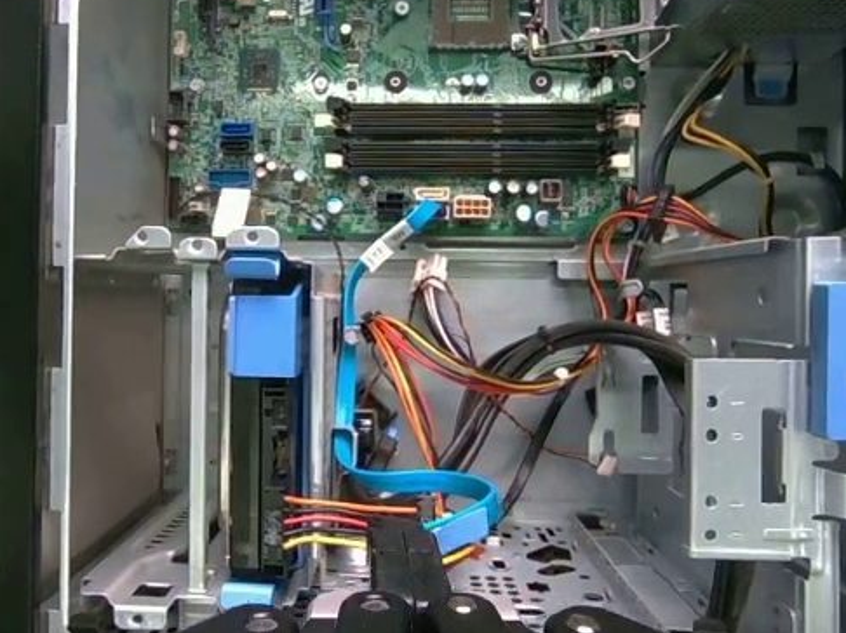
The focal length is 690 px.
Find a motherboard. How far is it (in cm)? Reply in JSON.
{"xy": [402, 35], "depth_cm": 36.0}
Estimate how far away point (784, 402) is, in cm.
20.5
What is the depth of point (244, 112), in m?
0.36
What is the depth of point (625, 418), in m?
0.31
